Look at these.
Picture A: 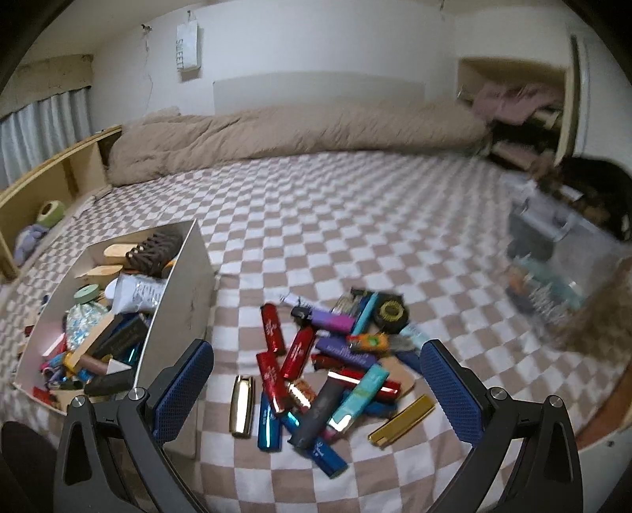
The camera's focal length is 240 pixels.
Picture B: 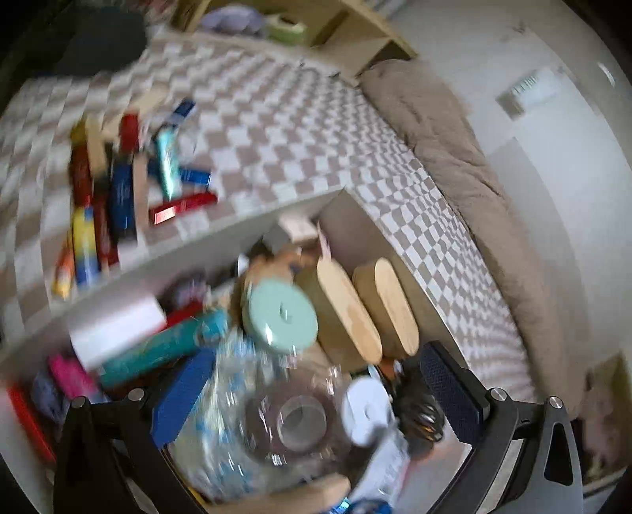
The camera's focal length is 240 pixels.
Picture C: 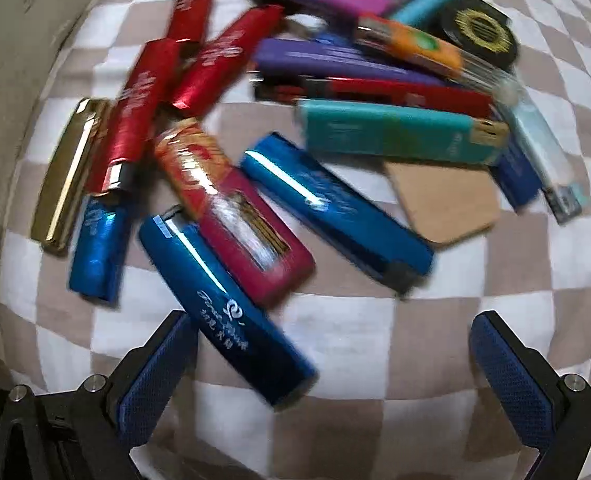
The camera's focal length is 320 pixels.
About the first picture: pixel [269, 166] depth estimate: 33.2 in
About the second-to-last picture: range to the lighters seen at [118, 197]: 6.3 in
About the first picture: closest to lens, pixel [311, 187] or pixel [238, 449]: pixel [238, 449]
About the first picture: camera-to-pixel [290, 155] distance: 36.4 in
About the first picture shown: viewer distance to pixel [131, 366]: 7.5 in
